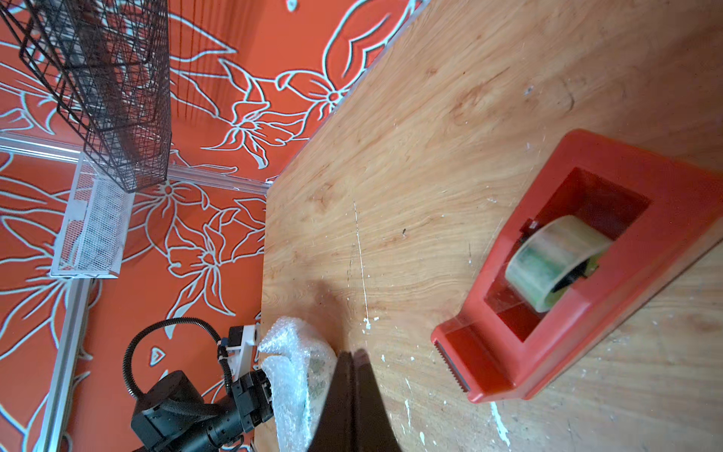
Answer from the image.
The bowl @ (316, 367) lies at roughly 343 millimeters from the camera.
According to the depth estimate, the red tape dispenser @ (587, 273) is 116 millimeters from the camera.
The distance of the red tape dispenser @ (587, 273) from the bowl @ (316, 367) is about 320 millimeters.
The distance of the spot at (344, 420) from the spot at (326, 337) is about 407 millimeters.
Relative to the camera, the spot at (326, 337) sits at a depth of 443 millimeters.
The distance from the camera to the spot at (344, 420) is 64 millimeters.
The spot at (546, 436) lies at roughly 171 millimeters from the camera.
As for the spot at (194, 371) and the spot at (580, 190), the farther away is the spot at (194, 371).
